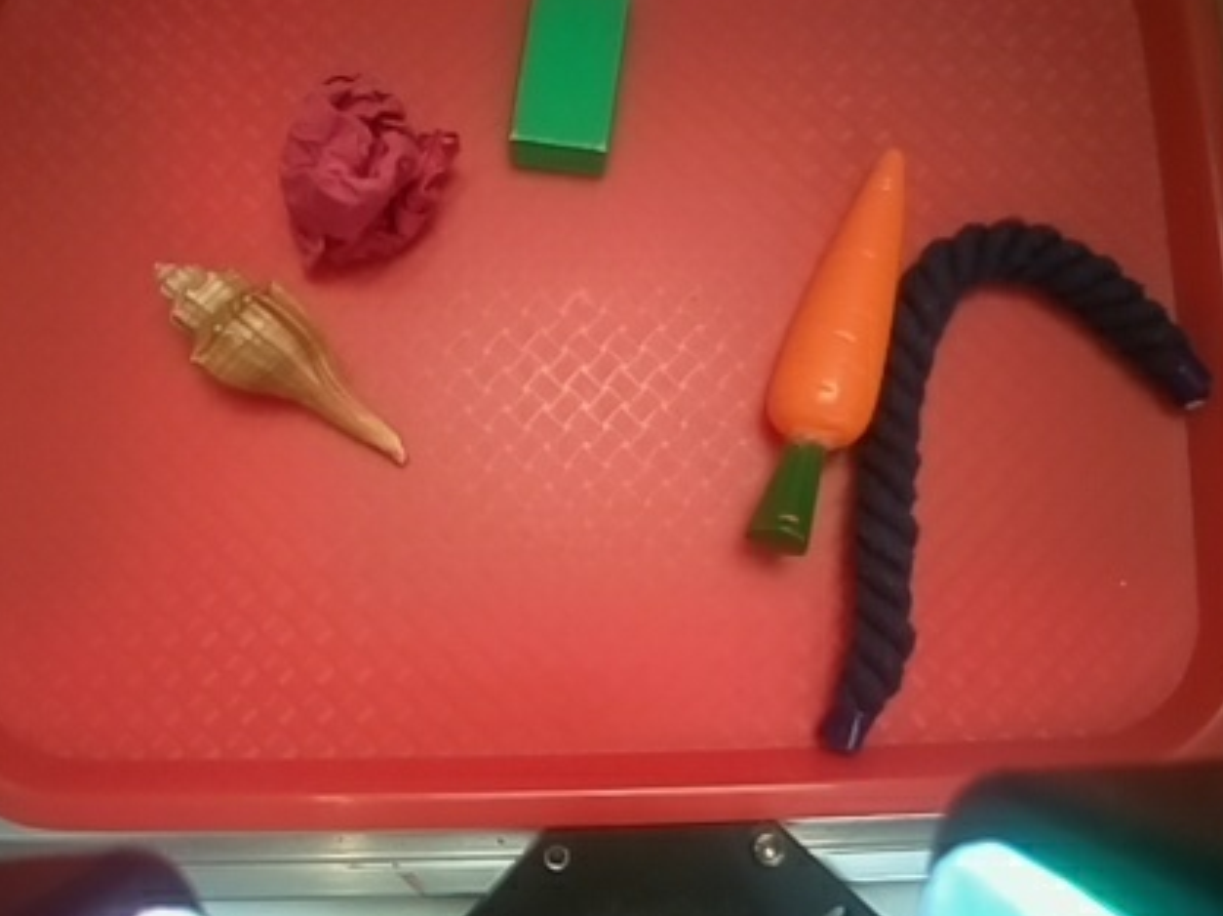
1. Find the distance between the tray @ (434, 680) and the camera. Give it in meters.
0.279 meters
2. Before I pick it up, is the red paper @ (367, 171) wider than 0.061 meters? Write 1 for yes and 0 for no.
0
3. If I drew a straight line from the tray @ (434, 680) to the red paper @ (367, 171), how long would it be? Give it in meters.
0.143 meters
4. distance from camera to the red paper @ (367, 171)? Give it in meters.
0.263 meters
